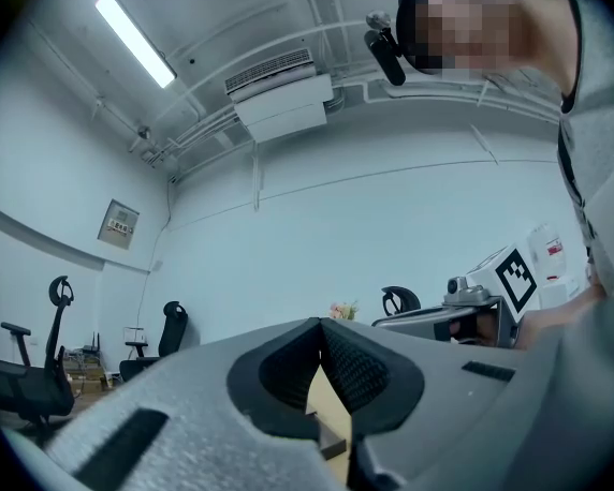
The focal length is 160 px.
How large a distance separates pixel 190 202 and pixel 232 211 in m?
1.07

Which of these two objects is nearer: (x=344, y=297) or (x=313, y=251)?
(x=344, y=297)

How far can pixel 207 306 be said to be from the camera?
1.51 m

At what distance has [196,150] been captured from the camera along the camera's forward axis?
206.9cm

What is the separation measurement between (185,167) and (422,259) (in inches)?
137.18

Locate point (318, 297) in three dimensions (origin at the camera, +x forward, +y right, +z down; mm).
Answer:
(1194, 82, 394)

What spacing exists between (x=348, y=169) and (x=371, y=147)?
0.40m

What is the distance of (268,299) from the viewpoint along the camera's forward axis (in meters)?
1.32

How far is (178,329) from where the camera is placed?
1.31 meters

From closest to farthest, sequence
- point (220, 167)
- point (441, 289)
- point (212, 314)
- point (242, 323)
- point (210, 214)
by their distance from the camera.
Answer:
point (441, 289), point (242, 323), point (212, 314), point (210, 214), point (220, 167)

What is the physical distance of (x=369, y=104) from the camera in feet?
5.44

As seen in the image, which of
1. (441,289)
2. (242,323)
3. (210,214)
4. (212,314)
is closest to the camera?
(441,289)

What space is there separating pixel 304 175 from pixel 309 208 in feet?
1.39

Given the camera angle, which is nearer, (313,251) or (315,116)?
(313,251)

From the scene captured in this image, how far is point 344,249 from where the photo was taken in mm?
1239

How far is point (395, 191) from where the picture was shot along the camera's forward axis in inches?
48.54

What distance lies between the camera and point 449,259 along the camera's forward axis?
0.95 metres

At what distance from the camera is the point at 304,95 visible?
1.23 m

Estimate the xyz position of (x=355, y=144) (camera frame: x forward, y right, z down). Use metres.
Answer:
(1.514, 0.517, -1.096)

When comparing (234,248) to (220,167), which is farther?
(220,167)

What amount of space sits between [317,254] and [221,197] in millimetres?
1507

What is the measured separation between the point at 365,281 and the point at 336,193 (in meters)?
0.81

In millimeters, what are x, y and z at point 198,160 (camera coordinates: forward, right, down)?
(2232, -1834, -1393)
